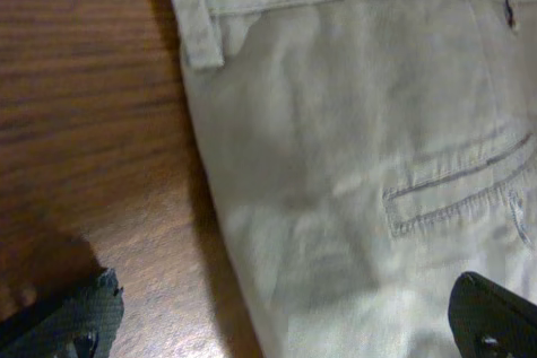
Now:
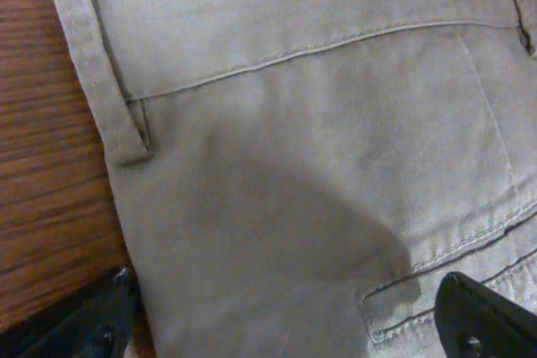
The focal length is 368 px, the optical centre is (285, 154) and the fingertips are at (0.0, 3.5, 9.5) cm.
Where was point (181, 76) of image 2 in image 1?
out of view
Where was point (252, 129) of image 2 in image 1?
[309, 53]
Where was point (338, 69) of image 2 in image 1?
[378, 12]
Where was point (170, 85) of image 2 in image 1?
[244, 6]
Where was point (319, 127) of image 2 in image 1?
[361, 57]
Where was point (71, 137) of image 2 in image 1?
[153, 43]
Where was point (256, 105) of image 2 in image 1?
[313, 33]
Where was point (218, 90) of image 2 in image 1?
[283, 17]
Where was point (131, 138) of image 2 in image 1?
[211, 49]
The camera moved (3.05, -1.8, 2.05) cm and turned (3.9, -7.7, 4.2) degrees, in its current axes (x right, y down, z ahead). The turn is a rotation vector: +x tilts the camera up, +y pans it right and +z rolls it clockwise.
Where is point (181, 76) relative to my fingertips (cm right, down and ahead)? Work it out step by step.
Same point in image 1: out of view, so can't triangulate
Depth ≈ 10.3 cm
Right of the camera = (x − centre x) × depth ÷ focal length = (181 − 285) × 10.3 ÷ 368 = -2.9 cm
Down from the camera = (y − centre y) × depth ÷ focal length = (76 − 154) × 10.3 ÷ 368 = -2.2 cm
From the fingertips = (right, down, depth) − fingertips = (-2.9, -2.2, 10.3) − (0.0, 3.5, 9.5) = (-2.9, -5.7, 0.8) cm
Is that point where the fingertips would close? no
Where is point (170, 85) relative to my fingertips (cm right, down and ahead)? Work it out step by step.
Same point in image 1: (244, 6)
Lens distortion: small
Corrected for the turn = (244, 6) rotated by (-3.9, 7.7, -4.2) degrees = (285, 37)
Parallax in x = 285 − 170 = 115 px
Pixels from centre = 285 − 285 = 0 px
Depth = (focal length × move right − pixels from centre × move ahead) ÷ parallax = (368 × 3.05 − 0 × 2.05) ÷ 115 = (1122.4 − 0) ÷ 115 = 1122.4 ÷ 115 = 9.8 cm
Right of the camera = (x − centre x) × depth ÷ focal length = (170 − 285) × 9.8 ÷ 368 = -3.1 cm
Down from the camera = (y − centre y) × depth ÷ focal length = (85 − 154) × 9.8 ÷ 368 = -1.8 cm
From the fingertips = (right, down, depth) − fingertips = (-3.1, -1.8, 9.8) − (0.0, 3.5, 9.5) = (-3.1, -5.3, 0.3) cm
Is that point where the fingertips would close? no
